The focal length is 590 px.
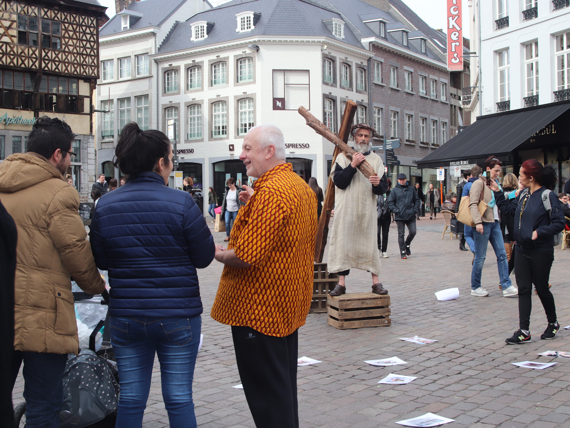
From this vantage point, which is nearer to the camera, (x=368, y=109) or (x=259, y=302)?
(x=259, y=302)

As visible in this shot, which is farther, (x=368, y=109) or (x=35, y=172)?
(x=368, y=109)

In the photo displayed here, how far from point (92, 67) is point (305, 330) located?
1217 inches

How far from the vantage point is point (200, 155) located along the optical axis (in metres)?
36.4

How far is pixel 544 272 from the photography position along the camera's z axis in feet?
18.2

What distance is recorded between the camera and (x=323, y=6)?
1549 inches

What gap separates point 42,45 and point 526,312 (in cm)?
3198

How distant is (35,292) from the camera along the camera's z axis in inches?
108

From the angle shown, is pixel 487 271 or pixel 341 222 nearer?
pixel 341 222

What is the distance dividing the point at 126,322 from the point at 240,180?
2808 cm

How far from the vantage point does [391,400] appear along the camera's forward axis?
13.4 feet

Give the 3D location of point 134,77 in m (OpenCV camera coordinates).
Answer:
(-9.80, -8.87, 38.39)

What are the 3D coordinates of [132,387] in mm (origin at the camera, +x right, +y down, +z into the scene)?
(-740, 842, 2864)

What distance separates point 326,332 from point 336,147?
76.6 inches

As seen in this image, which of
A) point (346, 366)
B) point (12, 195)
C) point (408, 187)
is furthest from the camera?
point (408, 187)

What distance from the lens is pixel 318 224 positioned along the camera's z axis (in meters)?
6.97

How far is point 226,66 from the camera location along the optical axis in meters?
35.2

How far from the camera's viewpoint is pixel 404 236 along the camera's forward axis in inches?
524

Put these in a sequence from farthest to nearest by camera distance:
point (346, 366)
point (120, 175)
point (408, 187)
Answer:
point (120, 175) → point (408, 187) → point (346, 366)

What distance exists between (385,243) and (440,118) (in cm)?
3548

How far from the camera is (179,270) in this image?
2810 mm

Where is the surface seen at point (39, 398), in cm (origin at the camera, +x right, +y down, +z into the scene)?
(-115, 87, 278)

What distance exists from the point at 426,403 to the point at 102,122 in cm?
3953
